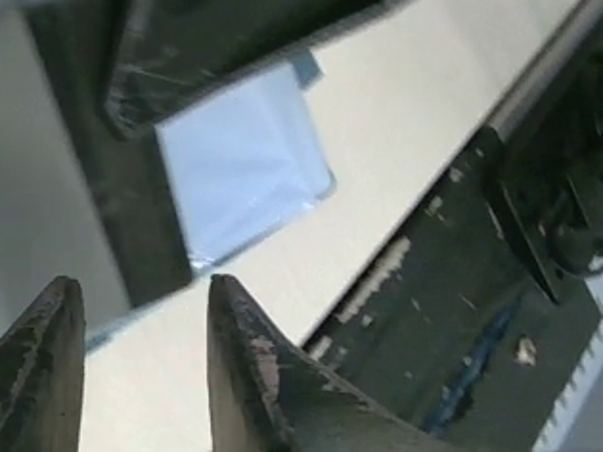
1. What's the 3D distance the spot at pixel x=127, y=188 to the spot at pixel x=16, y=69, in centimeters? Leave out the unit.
4.3
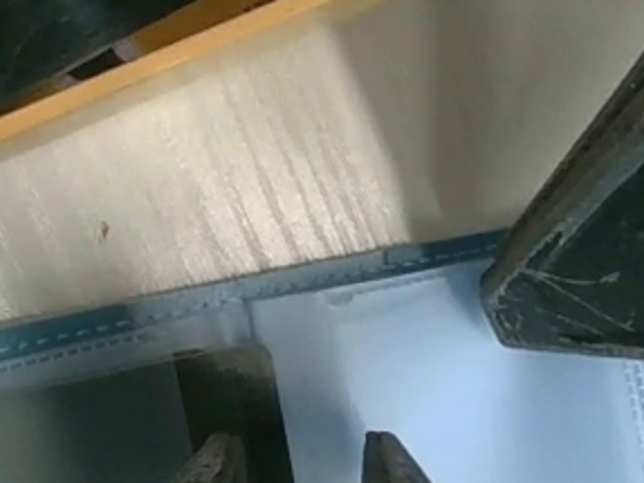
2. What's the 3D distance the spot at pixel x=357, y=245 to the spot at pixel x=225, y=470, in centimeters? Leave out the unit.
5.1
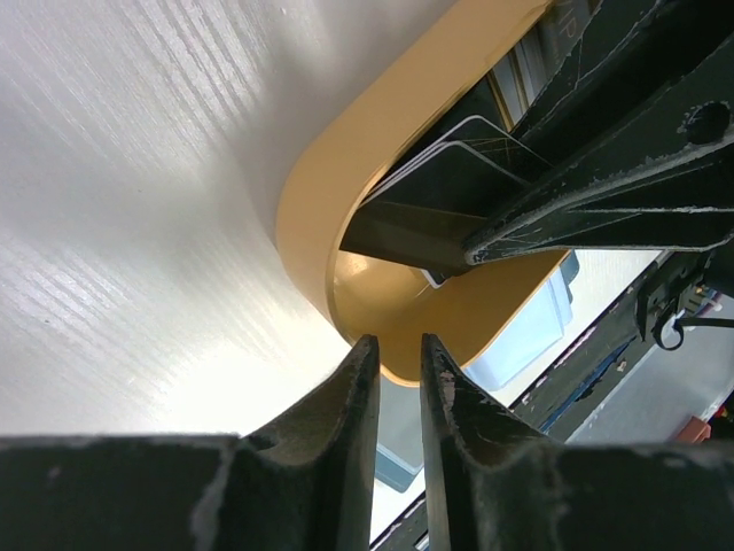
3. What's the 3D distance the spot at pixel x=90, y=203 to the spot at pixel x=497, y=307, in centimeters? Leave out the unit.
14.5
